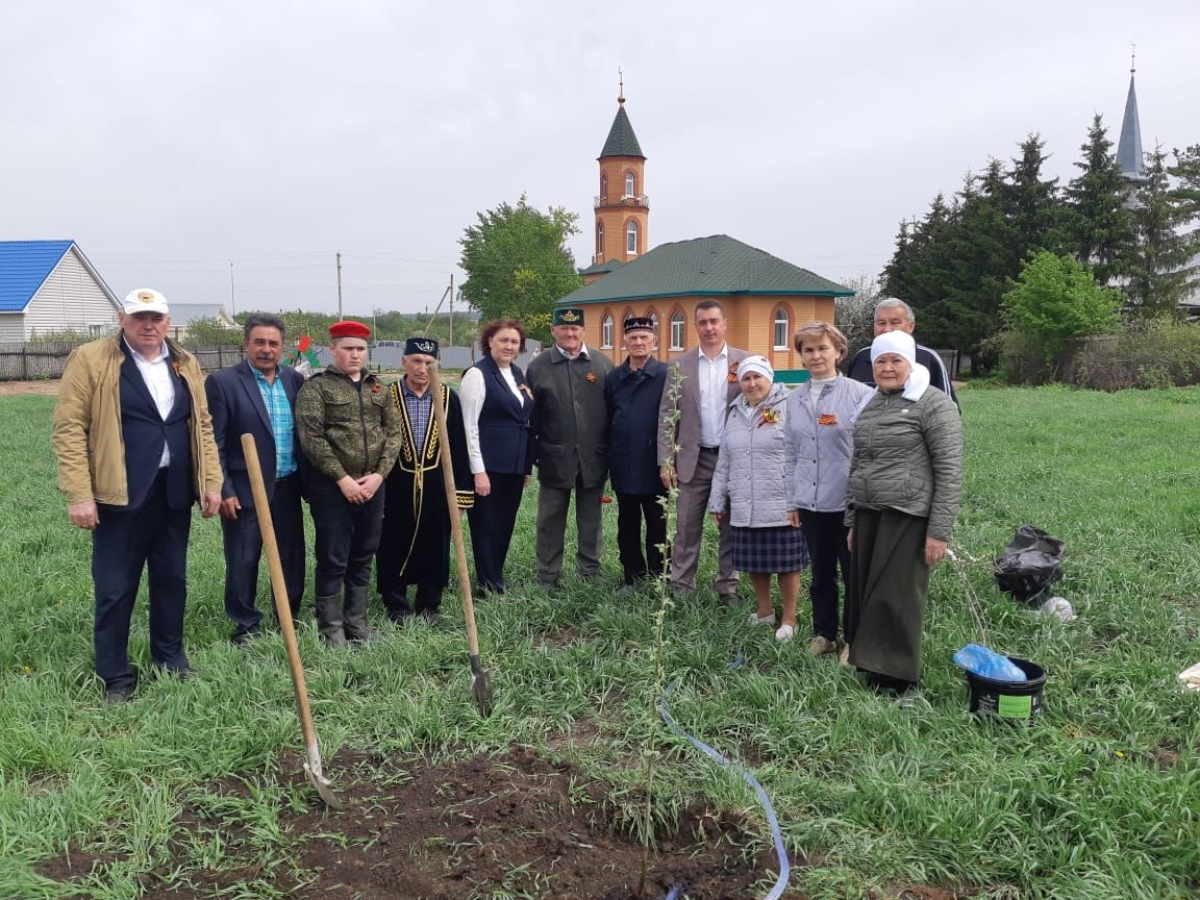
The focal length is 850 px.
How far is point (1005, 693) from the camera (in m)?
3.80
